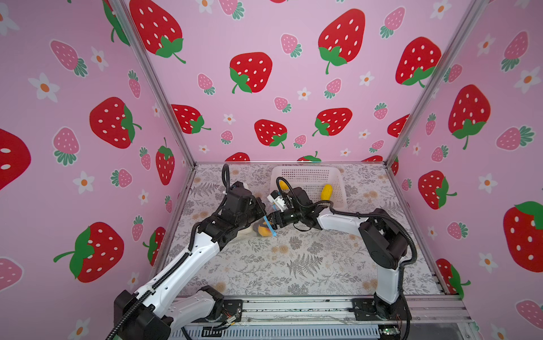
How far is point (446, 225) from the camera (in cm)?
83.7
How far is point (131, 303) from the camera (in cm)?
39.1
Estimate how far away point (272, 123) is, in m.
1.090
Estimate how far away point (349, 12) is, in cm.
72.4
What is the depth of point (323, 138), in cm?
115.1
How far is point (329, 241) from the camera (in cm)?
93.3
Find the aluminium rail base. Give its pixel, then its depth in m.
(428, 318), 0.740 m
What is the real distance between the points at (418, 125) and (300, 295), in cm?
96.4
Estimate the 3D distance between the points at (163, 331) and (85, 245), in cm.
38.6
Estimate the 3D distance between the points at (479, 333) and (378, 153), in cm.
87.8
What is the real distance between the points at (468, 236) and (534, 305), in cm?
23.8
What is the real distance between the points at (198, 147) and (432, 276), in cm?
128.6
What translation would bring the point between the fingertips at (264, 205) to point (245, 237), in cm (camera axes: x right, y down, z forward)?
-9.5, 15.8, 14.8
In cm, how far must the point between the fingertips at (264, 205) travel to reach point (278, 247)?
24.7
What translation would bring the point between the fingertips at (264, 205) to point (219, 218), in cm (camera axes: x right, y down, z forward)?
-10.4, 1.0, -22.5
